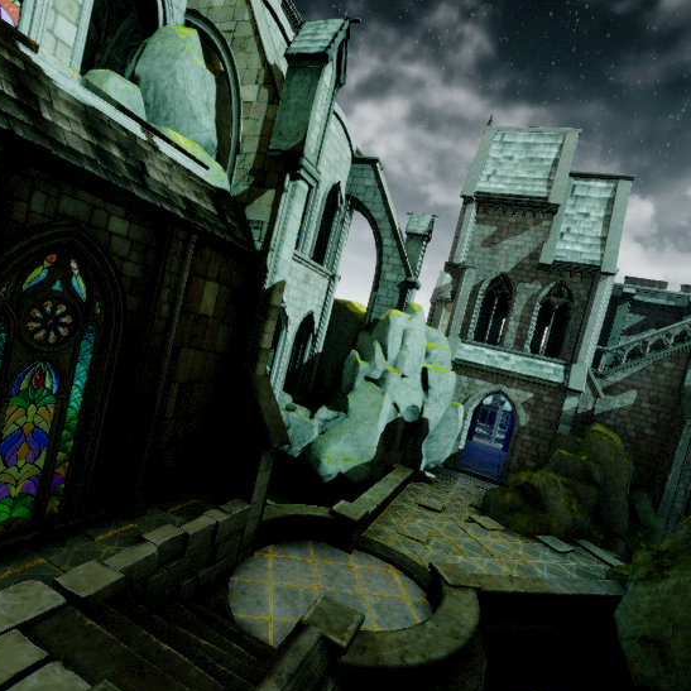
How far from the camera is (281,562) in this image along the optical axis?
32.9ft

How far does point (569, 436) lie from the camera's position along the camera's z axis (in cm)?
2023

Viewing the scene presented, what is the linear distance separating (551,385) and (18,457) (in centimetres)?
2235

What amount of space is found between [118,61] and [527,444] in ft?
101

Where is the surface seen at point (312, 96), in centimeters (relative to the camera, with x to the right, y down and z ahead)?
(-75, -563, 943)

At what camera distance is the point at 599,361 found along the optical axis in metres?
22.3

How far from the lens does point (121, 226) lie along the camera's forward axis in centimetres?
670

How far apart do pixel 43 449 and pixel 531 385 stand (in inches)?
852

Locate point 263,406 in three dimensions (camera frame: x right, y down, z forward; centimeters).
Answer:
(-195, 146, 956)

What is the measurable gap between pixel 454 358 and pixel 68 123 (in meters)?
20.5

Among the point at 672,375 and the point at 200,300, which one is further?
the point at 672,375

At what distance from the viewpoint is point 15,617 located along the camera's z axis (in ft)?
16.0

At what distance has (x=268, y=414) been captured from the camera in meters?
9.59

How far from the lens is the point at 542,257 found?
74.9ft

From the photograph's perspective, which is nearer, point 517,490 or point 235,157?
point 235,157

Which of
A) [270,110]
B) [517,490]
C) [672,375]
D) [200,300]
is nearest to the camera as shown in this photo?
[200,300]

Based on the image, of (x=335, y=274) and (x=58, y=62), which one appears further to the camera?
(x=335, y=274)

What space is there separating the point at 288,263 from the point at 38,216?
5.28 meters

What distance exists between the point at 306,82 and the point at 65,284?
6959mm

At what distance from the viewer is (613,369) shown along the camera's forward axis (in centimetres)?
2191

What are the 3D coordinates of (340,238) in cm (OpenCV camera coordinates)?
(-27, -574, 2204)

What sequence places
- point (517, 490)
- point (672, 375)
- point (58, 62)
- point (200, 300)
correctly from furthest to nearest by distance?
1. point (672, 375)
2. point (517, 490)
3. point (200, 300)
4. point (58, 62)

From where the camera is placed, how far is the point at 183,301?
823cm
